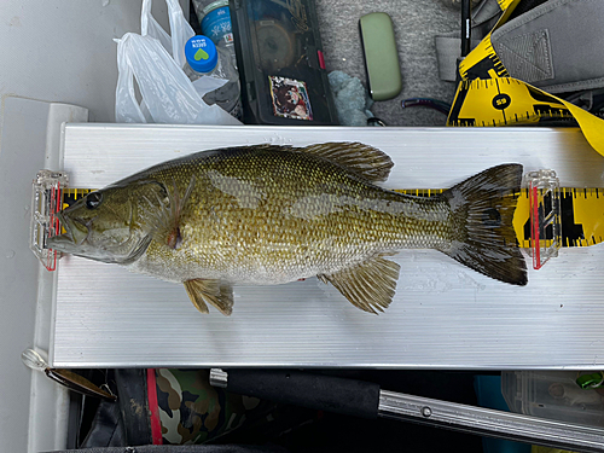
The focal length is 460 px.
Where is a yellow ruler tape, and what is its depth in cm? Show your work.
Pixel: (570, 218)
Edges: (63, 192), (603, 218)
Size in the image = √((603 − 63)² + (218 − 192)²) = 541 px
Real size ≈ 44.3 cm
Distance = focal length × real size / size in the image = 460 × 44.3 / 541 = 37.7 cm
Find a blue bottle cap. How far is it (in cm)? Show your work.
Pixel: (201, 53)
Edges: (193, 36), (209, 71)
Size in the image = √((209 − 193)² + (71 − 36)²) = 38 px
Real size ≈ 3.3 cm
Distance = focal length × real size / size in the image = 460 × 3.3 / 38 = 39.9 cm
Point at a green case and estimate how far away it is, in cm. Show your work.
Pixel: (381, 56)
Edges: (373, 12), (387, 98)
Size in the image = √((387 − 373)² + (98 − 12)²) = 87 px
Real size ≈ 10.7 cm
Distance = focal length × real size / size in the image = 460 × 10.7 / 87 = 56.6 cm
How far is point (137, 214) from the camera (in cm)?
30.7
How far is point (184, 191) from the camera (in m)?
0.312
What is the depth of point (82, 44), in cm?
41.6
